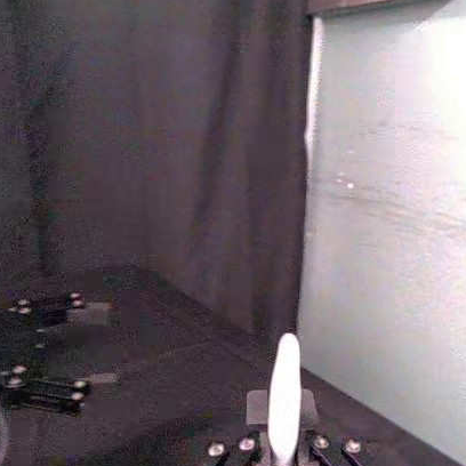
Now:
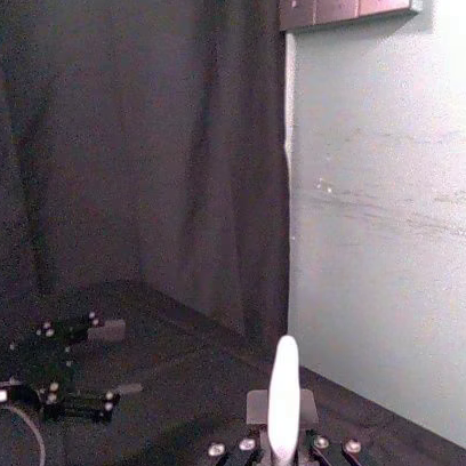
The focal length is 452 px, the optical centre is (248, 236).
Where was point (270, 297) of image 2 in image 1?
[280, 295]
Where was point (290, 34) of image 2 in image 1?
[318, 18]
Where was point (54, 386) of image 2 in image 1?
[19, 369]
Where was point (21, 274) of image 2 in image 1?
[23, 253]
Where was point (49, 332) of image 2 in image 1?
[25, 310]
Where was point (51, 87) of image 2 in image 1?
[64, 61]
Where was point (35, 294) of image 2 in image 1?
[38, 274]
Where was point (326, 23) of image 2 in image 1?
[356, 6]
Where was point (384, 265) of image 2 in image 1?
[403, 268]
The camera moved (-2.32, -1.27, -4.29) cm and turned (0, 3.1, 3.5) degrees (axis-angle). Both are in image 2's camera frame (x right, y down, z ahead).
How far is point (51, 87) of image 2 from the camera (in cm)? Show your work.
In image 1: (64, 61)
Lens distortion: small
With the camera's turn undone = (64, 61) rotated by (0, -3.1, -3.5) degrees = (24, 69)
Disparity in x = 24 − 51 = -27 px
Pixels from centre = 24 − 248 = -224 px
Depth = (focal length × move right − pixels from centre × move ahead) ÷ disparity = (452 × (-2.32) − (-224) × (-4.29)) ÷ (-27) = (-1048.64 − 960.96) ÷ (-27) = -2009.6 ÷ (-27) = 74.4 cm
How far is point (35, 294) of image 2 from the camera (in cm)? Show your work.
In image 1: (38, 274)
Lens distortion: small
With the camera's turn undone = (38, 274) rotated by (0, -3.1, -3.5) degrees = (10, 289)
Disparity in x = 10 − 35 = -25 px
Pixels from centre = 10 − 248 = -238 px
Depth = (focal length × move right − pixels from centre × move ahead) ÷ disparity = (452 × (-2.32) − (-238) × (-4.29)) ÷ (-25) = (-1048.64 − 1021.02) ÷ (-25) = -2069.66 ÷ (-25) = 82.8 cm
